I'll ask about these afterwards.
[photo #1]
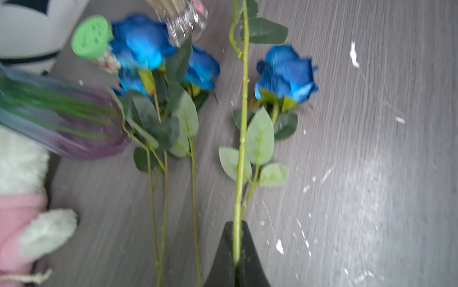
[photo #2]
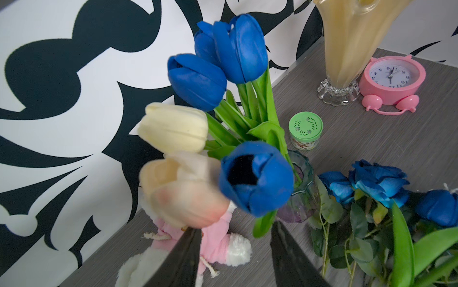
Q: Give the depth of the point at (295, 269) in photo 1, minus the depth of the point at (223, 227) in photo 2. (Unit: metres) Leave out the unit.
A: -0.137
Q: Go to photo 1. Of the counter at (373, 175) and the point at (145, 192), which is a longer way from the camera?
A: point at (145, 192)
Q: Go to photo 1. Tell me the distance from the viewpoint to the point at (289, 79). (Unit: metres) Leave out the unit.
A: 0.155
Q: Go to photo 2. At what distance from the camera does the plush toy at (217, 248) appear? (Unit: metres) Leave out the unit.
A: 0.289
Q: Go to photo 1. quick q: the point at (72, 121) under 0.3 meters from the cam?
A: yep
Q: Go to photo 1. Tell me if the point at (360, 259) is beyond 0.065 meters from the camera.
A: yep
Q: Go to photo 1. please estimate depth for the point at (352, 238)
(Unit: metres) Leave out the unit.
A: 0.164
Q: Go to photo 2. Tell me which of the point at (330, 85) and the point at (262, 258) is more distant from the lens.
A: point at (330, 85)
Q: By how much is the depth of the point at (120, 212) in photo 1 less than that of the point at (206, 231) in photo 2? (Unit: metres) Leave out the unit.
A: 0.057
